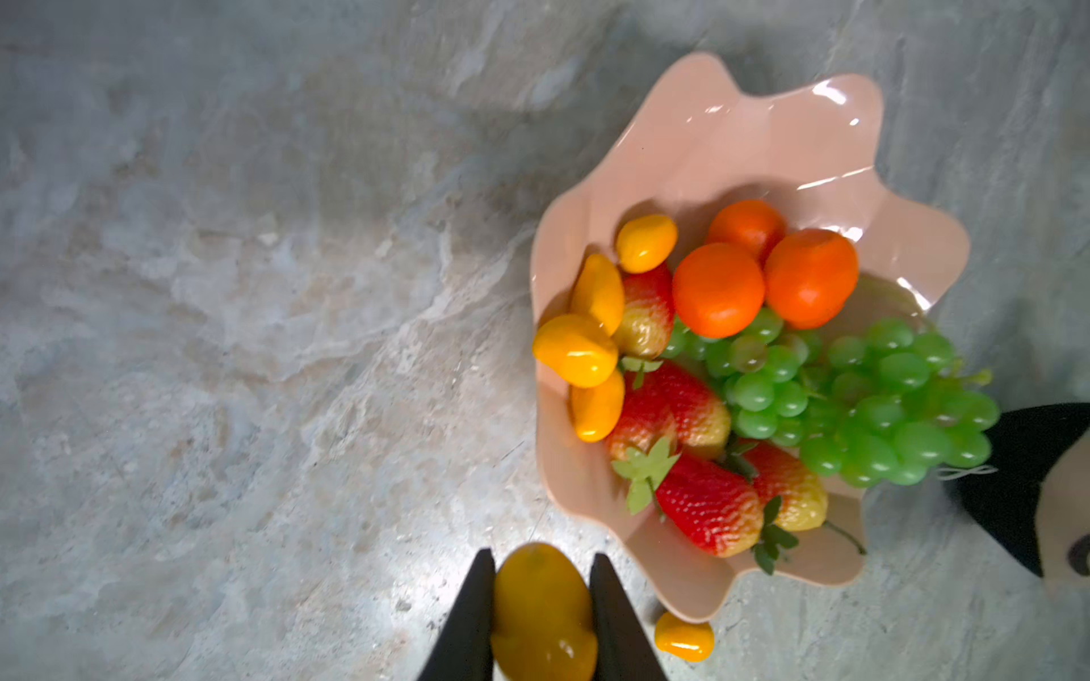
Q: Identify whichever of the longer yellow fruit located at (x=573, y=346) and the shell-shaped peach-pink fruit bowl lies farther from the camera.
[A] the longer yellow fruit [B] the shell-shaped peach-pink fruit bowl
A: B
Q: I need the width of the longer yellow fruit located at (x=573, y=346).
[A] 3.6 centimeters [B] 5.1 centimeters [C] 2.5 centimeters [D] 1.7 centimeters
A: A
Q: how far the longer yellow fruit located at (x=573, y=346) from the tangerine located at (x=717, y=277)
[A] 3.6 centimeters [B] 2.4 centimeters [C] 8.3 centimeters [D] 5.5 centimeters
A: C
